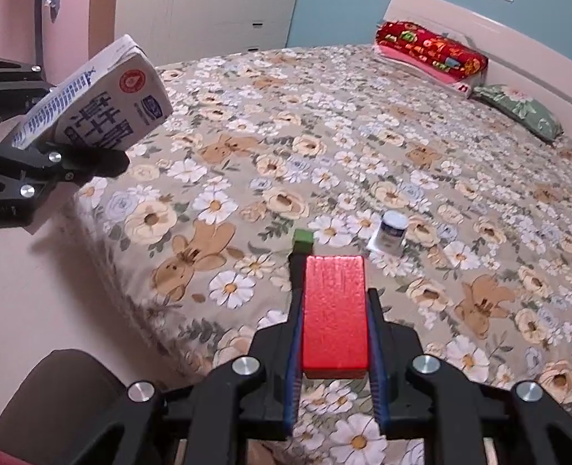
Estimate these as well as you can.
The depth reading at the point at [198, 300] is 0.467 m.
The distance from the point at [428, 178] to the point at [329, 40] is 2.171 m.
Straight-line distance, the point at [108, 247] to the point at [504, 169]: 1.153 m.
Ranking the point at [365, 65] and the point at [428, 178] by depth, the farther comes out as the point at [365, 65].
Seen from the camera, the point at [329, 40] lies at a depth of 2.447 m.
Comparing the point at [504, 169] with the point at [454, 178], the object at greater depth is the point at [504, 169].
